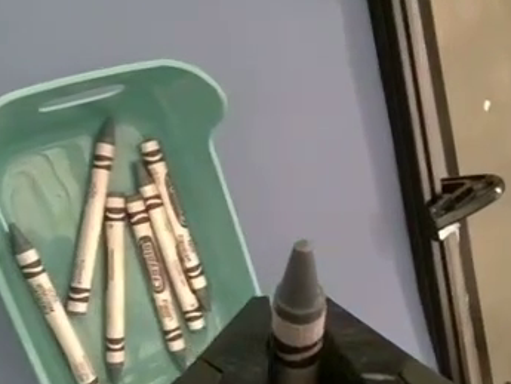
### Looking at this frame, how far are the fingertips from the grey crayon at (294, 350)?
About 25 mm from the grey crayon at (294, 350).

